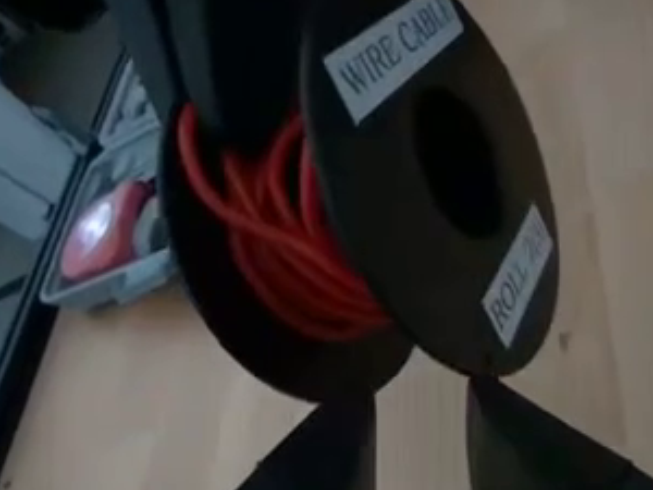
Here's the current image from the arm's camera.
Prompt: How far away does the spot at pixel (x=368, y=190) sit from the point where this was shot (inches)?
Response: 3.7 inches.

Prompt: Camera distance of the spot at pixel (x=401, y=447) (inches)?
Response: 9.8 inches.

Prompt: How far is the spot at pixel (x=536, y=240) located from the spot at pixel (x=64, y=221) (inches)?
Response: 16.6 inches.

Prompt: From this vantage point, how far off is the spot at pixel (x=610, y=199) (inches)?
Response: 10.0 inches.

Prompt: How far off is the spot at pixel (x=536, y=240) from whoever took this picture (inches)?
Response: 5.0 inches.

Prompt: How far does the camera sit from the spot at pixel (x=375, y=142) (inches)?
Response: 3.8 inches.

